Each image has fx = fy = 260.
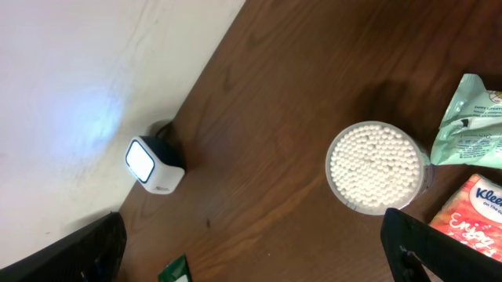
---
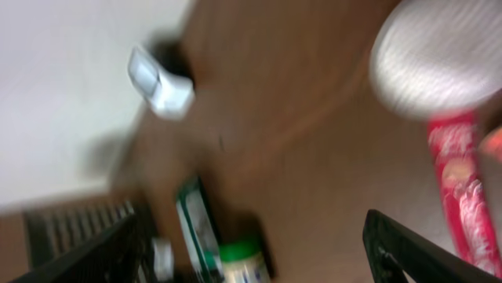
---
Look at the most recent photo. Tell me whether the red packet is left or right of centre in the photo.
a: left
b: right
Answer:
b: right
